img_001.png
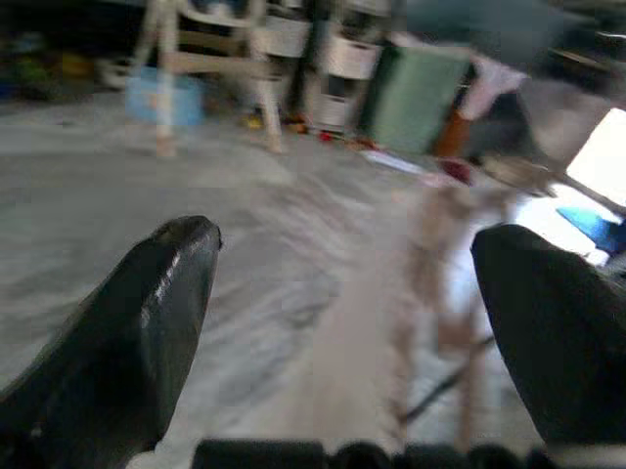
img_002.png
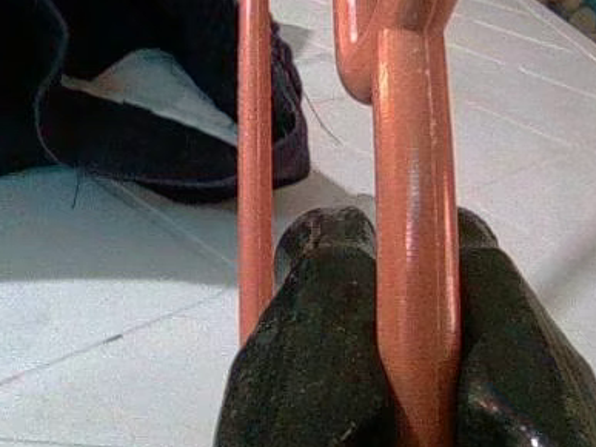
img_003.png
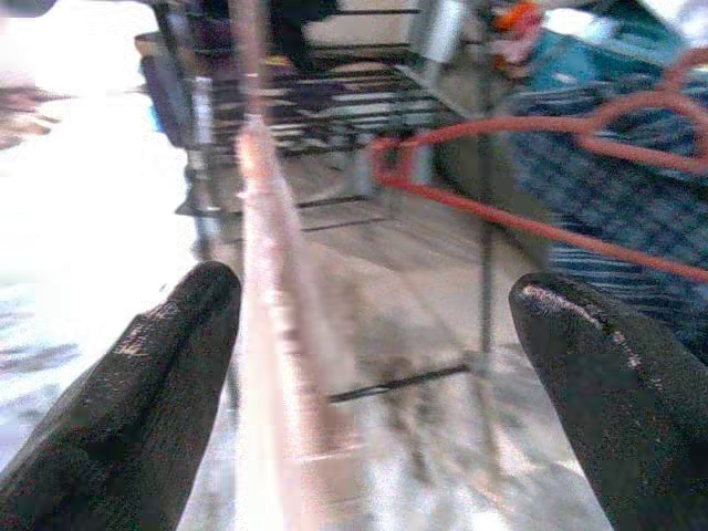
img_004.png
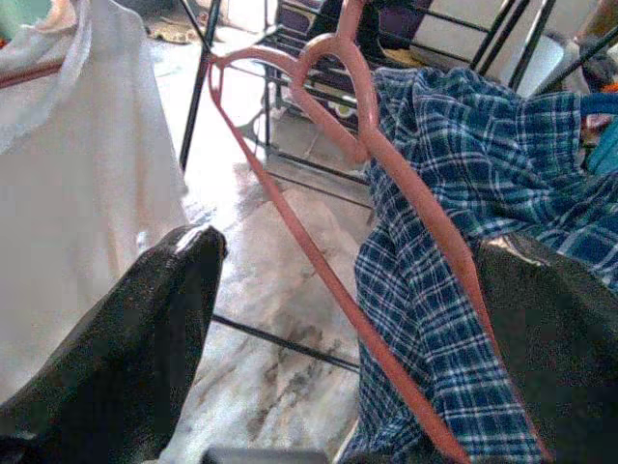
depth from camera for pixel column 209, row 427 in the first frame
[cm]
78.6 centimeters.
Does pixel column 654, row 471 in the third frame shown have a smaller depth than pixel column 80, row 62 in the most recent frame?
Yes.
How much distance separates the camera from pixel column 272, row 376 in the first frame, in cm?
89.2 centimeters.
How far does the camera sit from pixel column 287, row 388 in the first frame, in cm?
88.1 centimeters.
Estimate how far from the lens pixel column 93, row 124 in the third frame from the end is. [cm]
19.8 centimeters.
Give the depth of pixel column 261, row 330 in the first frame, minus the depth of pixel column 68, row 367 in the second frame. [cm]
80.7 centimeters.
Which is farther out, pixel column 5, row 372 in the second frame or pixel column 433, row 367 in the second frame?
Pixel column 5, row 372 in the second frame.
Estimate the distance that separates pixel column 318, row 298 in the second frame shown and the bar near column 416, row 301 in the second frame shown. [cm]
1.1 centimeters.
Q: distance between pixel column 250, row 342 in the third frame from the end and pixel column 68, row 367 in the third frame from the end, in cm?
11.3 centimeters.
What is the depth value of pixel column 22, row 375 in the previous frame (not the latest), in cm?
91.3 centimeters.
